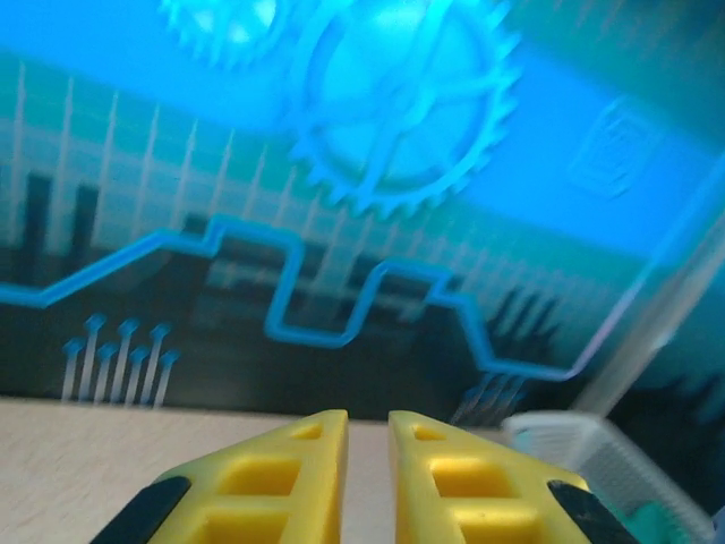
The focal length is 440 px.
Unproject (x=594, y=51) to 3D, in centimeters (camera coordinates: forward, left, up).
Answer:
(53.3, -28.3, 26.9)

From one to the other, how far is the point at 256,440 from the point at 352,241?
1.639 feet

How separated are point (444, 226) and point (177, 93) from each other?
1.170ft

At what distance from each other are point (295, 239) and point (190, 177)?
13.9 centimetres

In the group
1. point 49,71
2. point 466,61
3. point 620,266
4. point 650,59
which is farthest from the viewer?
point 620,266

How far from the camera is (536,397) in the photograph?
0.834 metres

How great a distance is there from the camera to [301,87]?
1.529 feet

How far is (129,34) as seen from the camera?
40.3 cm

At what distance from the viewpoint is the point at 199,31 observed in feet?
1.367

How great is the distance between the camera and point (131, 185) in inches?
18.34

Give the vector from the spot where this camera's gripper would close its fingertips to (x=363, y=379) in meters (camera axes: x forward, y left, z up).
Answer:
(0.597, 0.000, -0.134)

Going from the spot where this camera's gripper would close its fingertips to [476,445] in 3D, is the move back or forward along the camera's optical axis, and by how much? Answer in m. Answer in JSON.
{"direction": "back", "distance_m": 0.020}

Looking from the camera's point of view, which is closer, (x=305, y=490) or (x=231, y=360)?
(x=305, y=490)

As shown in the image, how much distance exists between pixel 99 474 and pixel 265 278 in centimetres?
29.1

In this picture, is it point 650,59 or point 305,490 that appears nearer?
point 305,490

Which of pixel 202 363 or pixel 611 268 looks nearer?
pixel 202 363

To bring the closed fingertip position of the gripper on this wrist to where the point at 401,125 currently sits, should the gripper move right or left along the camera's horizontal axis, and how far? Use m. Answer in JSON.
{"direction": "right", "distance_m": 0.045}

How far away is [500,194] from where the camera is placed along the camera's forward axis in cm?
59.7

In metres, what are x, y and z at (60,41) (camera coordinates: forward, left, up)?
(0.393, 0.272, 0.207)

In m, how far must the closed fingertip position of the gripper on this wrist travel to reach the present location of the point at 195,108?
0.442

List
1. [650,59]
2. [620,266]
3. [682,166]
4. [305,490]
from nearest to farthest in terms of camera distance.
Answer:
1. [305,490]
2. [650,59]
3. [682,166]
4. [620,266]

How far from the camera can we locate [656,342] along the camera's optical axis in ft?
2.576

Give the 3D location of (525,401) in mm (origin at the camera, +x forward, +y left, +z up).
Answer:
(833, -308, -247)

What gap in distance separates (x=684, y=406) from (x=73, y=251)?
0.929 m

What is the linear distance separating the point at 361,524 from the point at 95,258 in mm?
459

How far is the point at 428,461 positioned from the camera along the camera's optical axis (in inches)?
2.71

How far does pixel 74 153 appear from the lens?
1.433 feet
